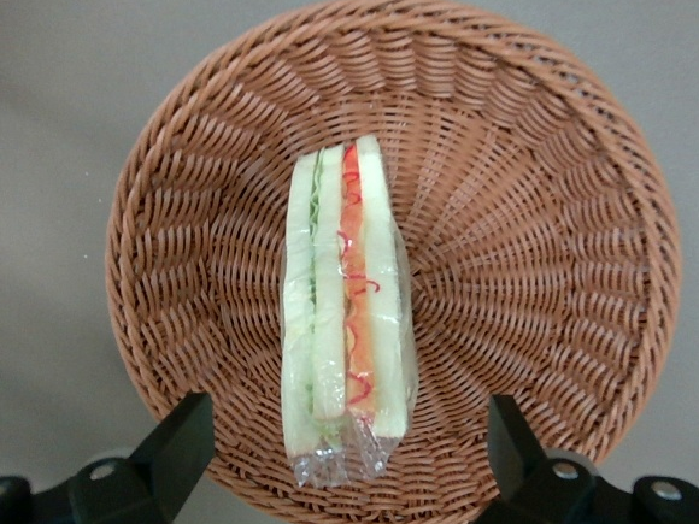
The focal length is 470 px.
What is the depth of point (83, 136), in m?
0.28
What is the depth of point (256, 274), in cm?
28.0
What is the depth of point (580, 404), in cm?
26.0
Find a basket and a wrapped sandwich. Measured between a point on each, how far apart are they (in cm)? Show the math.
Basket: at (544, 196), depth ≈ 26.4 cm
Wrapped sandwich: at (345, 307), depth ≈ 19.3 cm
Difference in the image plane ≈ 11.9 cm
Depth difference = 26.4 - 19.3 = 7.1 cm
Total distance = √(difference in the image plane² + depth difference²) = √(11.9² + 7.1²) = 13.9 cm
